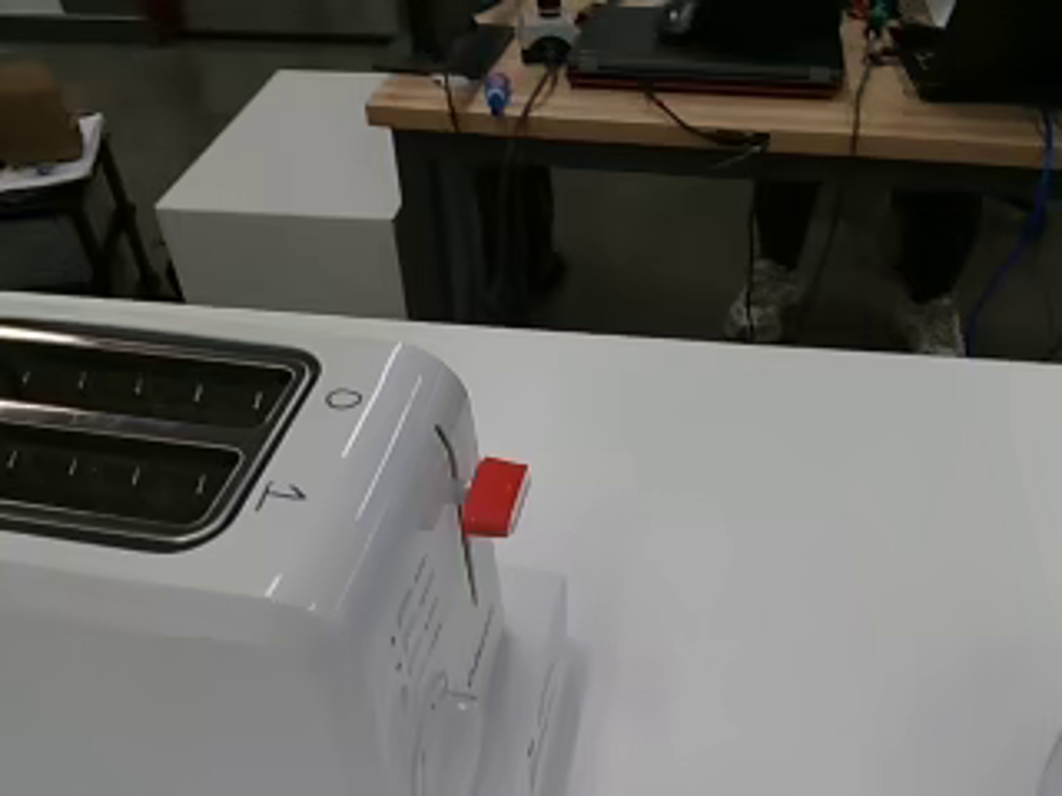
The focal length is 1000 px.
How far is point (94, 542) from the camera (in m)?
0.32
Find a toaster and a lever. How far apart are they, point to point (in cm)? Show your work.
Toaster: pixel (217, 548), depth: about 31.7 cm
Lever: pixel (496, 495), depth: about 39.3 cm
Difference across the image: about 8.5 cm
Depth difference = 39.3 - 31.7 = 7.6 cm
Distance = sqrt(difference across the image^2 + depth difference^2) = sqrt(8.5^2 + 7.6^2) = 11.4 cm
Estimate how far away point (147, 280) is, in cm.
219.1
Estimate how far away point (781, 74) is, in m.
1.30
